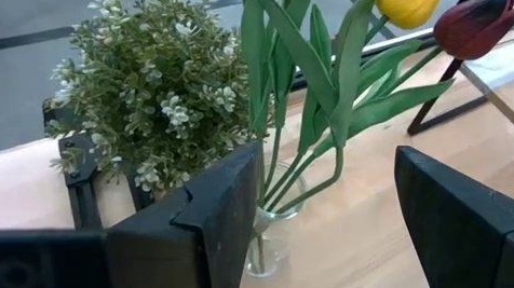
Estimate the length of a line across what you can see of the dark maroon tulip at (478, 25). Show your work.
True size ≈ 3.1 cm
Edge pixels: (466, 1), (491, 49)
Size in the image = √((491 − 466)² + (49 − 1)²) = 54 px
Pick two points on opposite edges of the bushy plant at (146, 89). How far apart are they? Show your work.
True size ≈ 14.9 cm
Edge pixels: (141, 0), (153, 189)
Size in the image = √((153 − 141)² + (189 − 0)²) = 189 px
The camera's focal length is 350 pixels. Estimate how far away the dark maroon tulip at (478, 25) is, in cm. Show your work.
Depth = focal length × true size ÷ size in the image = 350 × 3.1 ÷ 54 = 20.1 cm
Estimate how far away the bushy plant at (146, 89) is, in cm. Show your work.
Depth = focal length × true size ÷ size in the image = 350 × 14.9 ÷ 189 = 27.6 cm
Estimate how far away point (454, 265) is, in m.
0.075
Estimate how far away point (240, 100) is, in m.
0.276
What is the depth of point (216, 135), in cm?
28.0
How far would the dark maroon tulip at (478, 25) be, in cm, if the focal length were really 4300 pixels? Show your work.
Depth = focal length × true size ÷ size in the image = 4300 × 3.1 ÷ 54 = 246.9 cm
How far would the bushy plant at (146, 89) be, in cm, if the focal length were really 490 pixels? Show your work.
Depth = focal length × true size ÷ size in the image = 490 × 14.9 ÷ 189 = 38.6 cm
